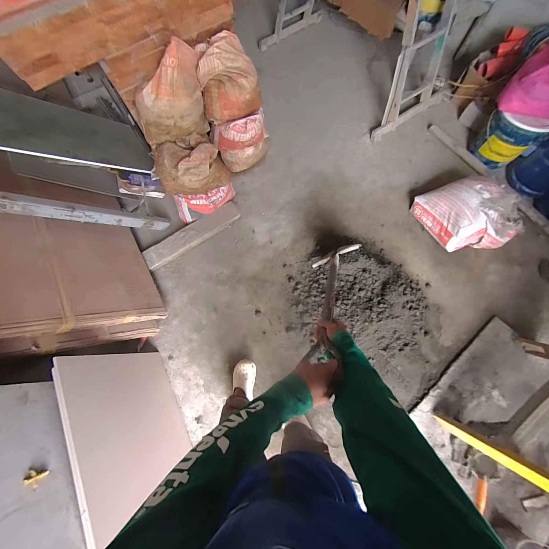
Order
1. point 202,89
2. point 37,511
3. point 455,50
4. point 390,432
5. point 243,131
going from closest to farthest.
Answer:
point 390,432 < point 37,511 < point 202,89 < point 243,131 < point 455,50

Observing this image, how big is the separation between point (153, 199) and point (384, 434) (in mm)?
1651

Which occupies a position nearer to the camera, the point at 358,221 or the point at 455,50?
the point at 358,221

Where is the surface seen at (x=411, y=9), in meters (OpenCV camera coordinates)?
(0.647, -1.249, 1.195)

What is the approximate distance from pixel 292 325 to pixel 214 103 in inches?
45.81

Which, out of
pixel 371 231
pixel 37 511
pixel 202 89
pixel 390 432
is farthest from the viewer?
pixel 371 231

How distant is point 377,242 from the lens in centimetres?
147.5

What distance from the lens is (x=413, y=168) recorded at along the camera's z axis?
1.618 metres

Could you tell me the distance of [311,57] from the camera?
194.8cm

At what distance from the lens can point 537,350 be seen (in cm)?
119.0

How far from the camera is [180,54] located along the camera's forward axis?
1029 millimetres

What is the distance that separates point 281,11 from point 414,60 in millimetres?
981

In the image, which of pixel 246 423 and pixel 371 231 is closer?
pixel 246 423

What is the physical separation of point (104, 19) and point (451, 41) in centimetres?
213.8

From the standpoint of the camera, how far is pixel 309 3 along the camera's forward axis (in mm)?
1834

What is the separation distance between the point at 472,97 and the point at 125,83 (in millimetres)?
1990

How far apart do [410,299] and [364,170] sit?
886 millimetres

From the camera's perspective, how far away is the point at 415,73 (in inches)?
70.11

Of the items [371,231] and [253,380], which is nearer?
[253,380]

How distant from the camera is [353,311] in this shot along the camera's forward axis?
1.221 m

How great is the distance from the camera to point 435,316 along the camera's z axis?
134.0cm

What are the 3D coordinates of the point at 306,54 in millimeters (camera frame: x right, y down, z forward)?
(245, -1711, 1957)

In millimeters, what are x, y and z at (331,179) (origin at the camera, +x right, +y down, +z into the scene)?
(365, -606, 1622)
